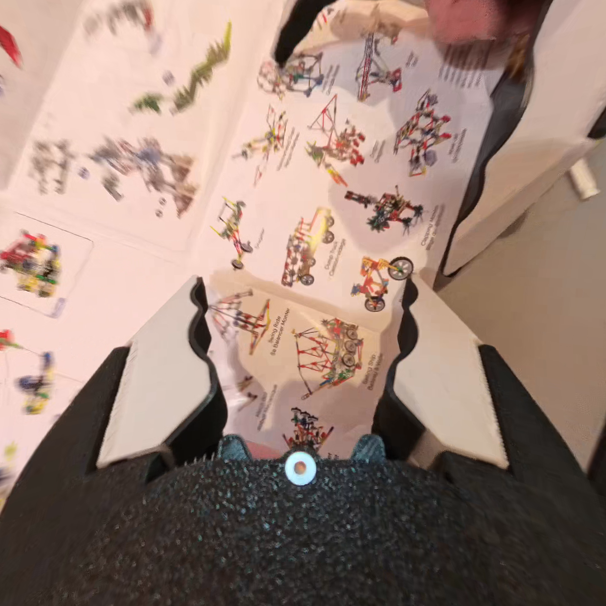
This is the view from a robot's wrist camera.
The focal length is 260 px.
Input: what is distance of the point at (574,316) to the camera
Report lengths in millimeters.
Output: Approximately 143 mm
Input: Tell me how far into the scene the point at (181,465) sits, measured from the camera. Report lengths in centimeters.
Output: Approximately 6.4 cm
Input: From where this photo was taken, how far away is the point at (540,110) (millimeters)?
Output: Approximately 80 mm
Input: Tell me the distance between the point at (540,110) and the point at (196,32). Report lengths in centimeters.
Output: Approximately 20.0 cm
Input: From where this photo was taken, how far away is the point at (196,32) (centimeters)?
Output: Approximately 16.6 cm
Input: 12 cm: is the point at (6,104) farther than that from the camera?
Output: Yep
